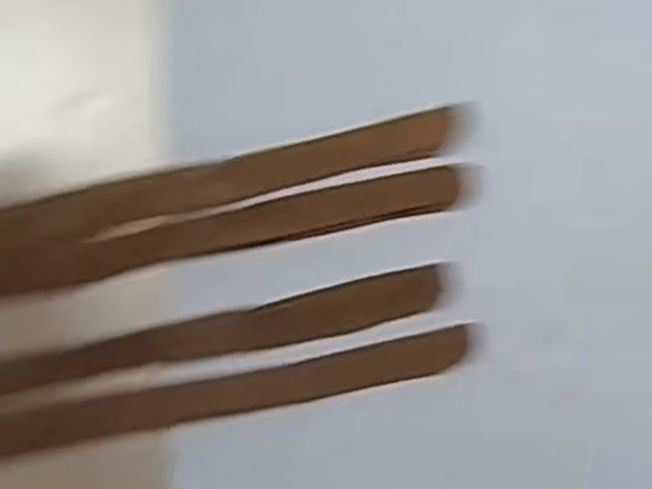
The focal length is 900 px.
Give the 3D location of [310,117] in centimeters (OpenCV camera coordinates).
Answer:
(-0.5, -5.9, 43.2)

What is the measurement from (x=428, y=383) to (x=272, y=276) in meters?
0.088

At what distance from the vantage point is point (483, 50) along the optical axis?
411 millimetres

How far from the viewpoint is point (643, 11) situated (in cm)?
40.0

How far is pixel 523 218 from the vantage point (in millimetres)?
407

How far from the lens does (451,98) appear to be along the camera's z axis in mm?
416

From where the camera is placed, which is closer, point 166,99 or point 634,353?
point 634,353

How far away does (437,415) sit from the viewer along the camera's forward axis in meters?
0.403

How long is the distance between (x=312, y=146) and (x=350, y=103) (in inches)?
1.07

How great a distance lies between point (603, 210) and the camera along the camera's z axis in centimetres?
40.4

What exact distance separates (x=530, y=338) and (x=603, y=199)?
7.2 centimetres

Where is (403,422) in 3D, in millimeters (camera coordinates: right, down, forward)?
(36, 81, 403)

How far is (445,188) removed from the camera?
1.364 ft

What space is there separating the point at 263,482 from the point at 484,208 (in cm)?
16.4

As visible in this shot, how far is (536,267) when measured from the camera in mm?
406

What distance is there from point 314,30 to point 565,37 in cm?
11.6

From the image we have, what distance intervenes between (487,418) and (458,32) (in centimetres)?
17.8

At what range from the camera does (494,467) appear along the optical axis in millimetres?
402

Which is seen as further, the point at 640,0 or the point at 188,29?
the point at 188,29

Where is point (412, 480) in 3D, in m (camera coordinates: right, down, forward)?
(0.040, 0.107, 0.402)
